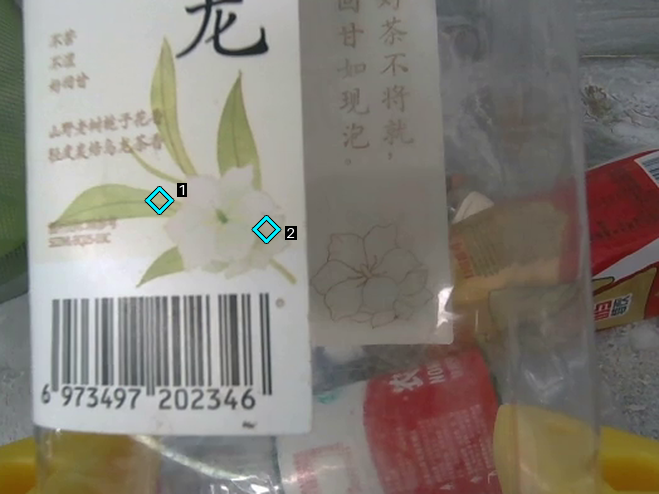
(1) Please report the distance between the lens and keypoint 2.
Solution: roughly 5.1cm
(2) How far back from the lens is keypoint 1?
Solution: roughly 5.3cm
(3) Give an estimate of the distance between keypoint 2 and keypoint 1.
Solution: roughly 1.3cm
